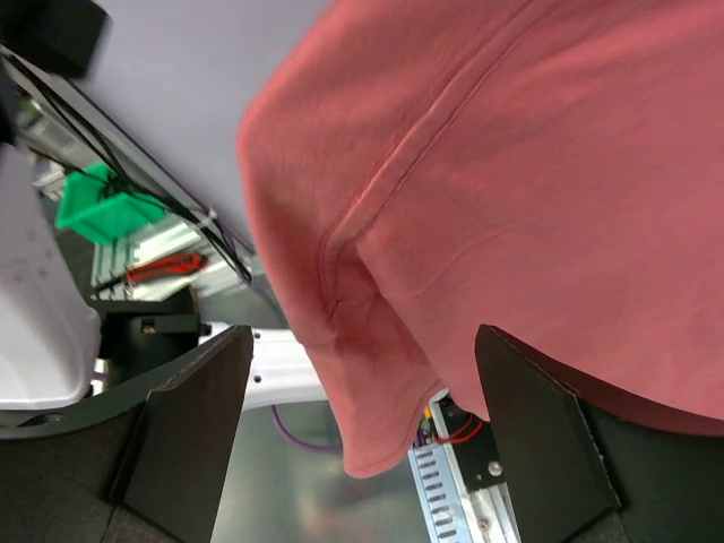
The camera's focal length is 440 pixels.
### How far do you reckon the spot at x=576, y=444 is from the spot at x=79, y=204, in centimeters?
About 89.5 cm.

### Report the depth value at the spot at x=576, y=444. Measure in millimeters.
About 79 mm.

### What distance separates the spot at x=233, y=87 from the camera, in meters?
About 0.468 m.

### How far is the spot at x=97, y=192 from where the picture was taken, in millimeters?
About 779 mm.

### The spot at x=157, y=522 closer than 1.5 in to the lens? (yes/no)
No.

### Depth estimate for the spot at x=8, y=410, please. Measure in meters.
About 0.263 m.

